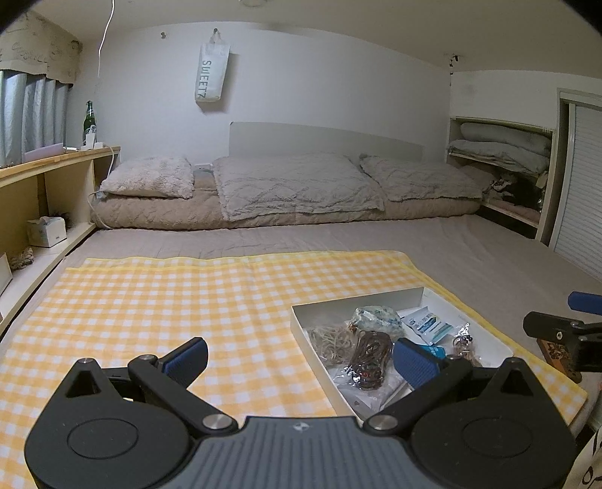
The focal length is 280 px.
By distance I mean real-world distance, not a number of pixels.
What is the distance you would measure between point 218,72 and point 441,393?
4.587ft

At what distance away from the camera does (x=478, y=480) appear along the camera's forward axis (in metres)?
0.04

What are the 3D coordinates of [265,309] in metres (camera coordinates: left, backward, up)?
(0.072, -0.582, -0.074)

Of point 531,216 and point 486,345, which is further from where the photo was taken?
point 531,216

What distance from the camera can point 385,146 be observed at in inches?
59.37

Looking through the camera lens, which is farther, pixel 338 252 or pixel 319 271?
pixel 338 252

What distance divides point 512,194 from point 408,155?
28.52 inches

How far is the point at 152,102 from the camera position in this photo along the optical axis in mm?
1044

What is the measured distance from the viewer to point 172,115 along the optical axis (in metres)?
1.11

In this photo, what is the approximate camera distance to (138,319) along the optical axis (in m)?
0.49

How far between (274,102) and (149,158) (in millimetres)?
676

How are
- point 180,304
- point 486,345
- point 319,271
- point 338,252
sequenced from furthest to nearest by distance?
1. point 338,252
2. point 319,271
3. point 180,304
4. point 486,345

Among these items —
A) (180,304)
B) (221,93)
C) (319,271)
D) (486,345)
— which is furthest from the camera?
(221,93)

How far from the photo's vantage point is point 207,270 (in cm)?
71.6

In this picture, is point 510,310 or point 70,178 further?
point 70,178

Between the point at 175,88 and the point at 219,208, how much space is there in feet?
2.35

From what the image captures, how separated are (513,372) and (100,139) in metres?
1.61

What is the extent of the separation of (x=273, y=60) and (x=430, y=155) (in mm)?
1160

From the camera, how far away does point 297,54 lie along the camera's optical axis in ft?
3.70

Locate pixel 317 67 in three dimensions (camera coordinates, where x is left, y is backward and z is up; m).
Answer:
(-0.091, -1.189, 1.095)

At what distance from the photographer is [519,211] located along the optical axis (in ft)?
4.02

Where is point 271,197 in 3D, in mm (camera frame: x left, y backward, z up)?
(115, -1081, 305)

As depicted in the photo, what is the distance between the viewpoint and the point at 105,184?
853 millimetres
